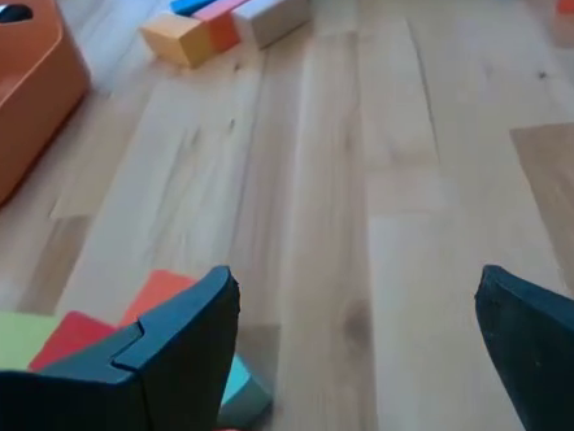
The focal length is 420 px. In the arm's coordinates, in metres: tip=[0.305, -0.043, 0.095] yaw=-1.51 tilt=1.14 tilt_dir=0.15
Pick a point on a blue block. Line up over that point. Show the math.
Blue block: pixel (191, 3)
Where the gripper would land: (381, 410)
Offset right in the picture: about -0.134 m
Offset up in the picture: about 0.345 m
Picture right, in the arm's axes = (cos(yaw), sin(yaw)) = (cos(-1.51), sin(-1.51)) = (0.061, -0.998)
Picture up, in the arm's axes = (-sin(yaw), cos(yaw)) = (0.998, 0.061)
Move = offset right * picture right + offset up * picture up = -0.134 * (0.061, -0.998) + 0.345 * (0.998, 0.061) = (0.336, 0.155) m
New position = tip + move = (0.305, -0.043) + (0.336, 0.155) = (0.641, 0.112) m
Length of the move = sqrt(0.336^2 + 0.155^2) = 0.370 m
Lined up before moving (within 0.02 m)? 0.370 >= 0.02, so no
